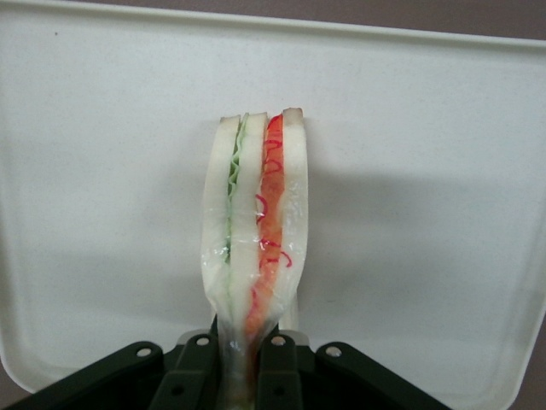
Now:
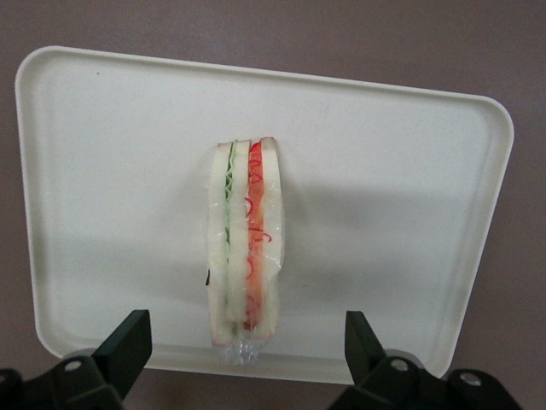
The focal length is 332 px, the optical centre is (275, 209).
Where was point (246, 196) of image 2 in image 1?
[258, 192]
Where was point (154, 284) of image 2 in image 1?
[144, 302]
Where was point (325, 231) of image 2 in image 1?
[357, 232]
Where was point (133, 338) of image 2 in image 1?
on the gripper
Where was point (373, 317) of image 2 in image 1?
[417, 338]
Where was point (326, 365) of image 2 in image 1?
hidden
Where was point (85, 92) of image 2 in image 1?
[41, 59]
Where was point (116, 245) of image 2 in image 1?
[94, 255]
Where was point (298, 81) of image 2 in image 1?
[319, 35]
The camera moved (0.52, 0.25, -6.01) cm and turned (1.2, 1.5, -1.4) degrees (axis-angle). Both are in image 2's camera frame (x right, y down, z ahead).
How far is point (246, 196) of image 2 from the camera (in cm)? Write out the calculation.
In image 1: (258, 192)
Lens distortion: small
Without the rotation = (258, 192) rotated by (-1.2, -1.5, 1.4) degrees = (250, 198)
Shift in x = 250 - 246 = 4 px, too small to triangulate
Depth: about 20.9 cm
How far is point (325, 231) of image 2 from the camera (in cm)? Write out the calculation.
In image 1: (357, 232)
Lens distortion: small
Without the rotation = (357, 232) rotated by (-1.2, -1.5, 1.4) degrees = (347, 241)
Shift in x = 347 - 325 = 22 px
Pixels from centre = 347 - 275 = 72 px
Depth = (focal length * move right - pixels from centre * move ahead) / shift = (332 * 0.52 - 72 * (-6.01)) / 22 = (172.64 - (-432.72)) / 22 = 605.36 / 22 = 27.5 cm
